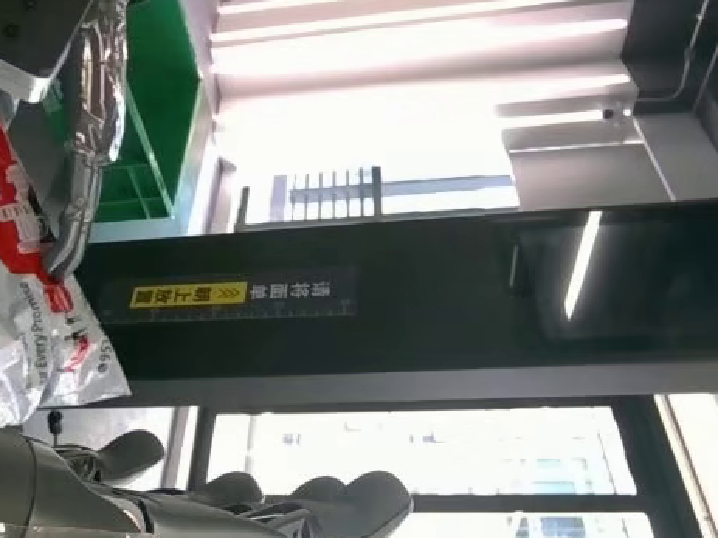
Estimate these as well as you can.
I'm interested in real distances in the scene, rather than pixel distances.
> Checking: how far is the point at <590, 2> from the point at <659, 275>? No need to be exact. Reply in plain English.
The actual distance between the point at <590, 2> and the point at <659, 275> is close to 469 centimetres.
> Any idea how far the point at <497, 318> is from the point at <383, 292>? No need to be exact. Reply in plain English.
From the point at <497, 318> to the point at <383, 292> it is 8 centimetres.
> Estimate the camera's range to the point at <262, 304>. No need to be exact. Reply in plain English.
The point at <262, 304> is at a depth of 50 centimetres.
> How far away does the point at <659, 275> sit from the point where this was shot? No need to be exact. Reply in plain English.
The camera is separated from the point at <659, 275> by 50 centimetres.
